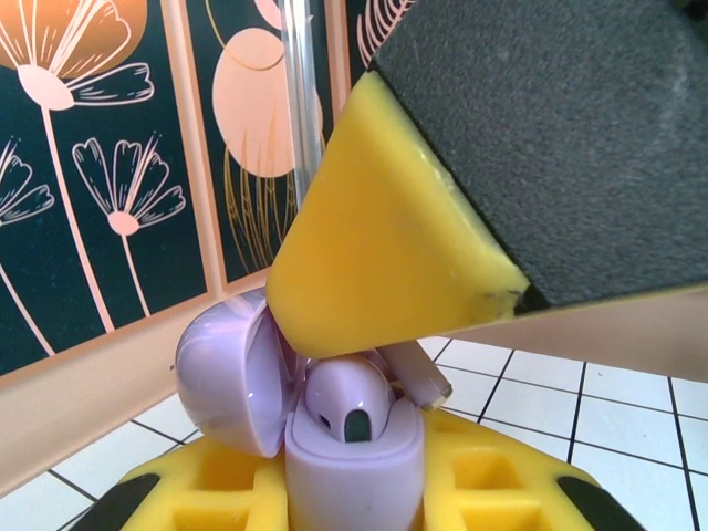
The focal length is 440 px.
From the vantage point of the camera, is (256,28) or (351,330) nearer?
(351,330)

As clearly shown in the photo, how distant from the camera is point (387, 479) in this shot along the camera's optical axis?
5.7 centimetres

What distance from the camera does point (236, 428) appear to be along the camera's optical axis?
0.207ft

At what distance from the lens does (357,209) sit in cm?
5.7

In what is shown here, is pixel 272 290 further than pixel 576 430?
No

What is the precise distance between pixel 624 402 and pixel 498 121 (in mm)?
609

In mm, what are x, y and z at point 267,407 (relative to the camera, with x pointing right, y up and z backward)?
(-13, -21, -66)

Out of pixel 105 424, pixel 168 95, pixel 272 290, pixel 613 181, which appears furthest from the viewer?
pixel 168 95

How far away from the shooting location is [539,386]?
0.581 meters

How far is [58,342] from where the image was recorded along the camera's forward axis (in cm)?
51.4

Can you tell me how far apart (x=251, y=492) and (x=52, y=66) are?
59.1 cm

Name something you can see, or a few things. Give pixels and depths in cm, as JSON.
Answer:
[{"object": "lilac earbud", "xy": [345, 404], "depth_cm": 6.3}, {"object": "open lilac charging case", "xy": [354, 470], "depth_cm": 5.6}, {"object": "lilac stem", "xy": [426, 377], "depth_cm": 7.2}]

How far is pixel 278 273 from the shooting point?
0.228 ft

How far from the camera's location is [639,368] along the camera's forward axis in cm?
66.1

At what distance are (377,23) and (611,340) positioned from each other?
63.8 cm

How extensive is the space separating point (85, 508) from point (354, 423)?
1.643 ft

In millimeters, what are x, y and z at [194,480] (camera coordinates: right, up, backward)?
(-23, -32, -65)

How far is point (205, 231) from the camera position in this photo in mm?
688
